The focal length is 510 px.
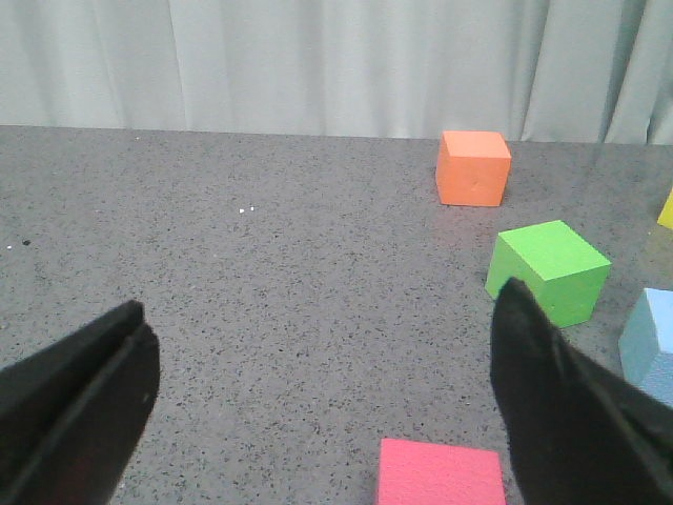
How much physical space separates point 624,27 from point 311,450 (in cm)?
57.6

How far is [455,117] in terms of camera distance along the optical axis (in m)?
0.675

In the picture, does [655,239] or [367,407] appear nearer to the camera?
[367,407]

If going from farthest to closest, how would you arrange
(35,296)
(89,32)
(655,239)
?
(89,32) → (655,239) → (35,296)

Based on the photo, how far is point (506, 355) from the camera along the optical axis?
98 mm

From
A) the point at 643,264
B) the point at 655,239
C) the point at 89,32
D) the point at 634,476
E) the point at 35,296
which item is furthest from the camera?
the point at 89,32

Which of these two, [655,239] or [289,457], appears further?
[655,239]

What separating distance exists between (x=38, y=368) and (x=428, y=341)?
359 mm

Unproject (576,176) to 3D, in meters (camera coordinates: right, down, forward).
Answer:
(0.285, -0.063, 0.618)

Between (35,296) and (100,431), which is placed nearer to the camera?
(100,431)

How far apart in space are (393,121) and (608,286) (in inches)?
13.36

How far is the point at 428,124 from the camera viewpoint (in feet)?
2.243

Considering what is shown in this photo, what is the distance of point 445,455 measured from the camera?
26.5 centimetres

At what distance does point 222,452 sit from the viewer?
328mm

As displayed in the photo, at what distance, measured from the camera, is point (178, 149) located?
0.657 meters

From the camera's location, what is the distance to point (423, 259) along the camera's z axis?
48.6 cm

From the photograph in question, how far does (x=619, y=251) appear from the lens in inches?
19.72

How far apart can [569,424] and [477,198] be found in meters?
0.492

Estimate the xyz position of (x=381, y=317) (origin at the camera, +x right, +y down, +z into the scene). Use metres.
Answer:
(0.036, 0.073, 0.425)

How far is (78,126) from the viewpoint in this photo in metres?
0.707

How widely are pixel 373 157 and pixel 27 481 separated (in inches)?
23.80

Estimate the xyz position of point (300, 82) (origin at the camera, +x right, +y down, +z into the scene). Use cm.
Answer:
(-4.7, -18.7, 66.0)

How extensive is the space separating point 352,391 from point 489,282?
160 mm
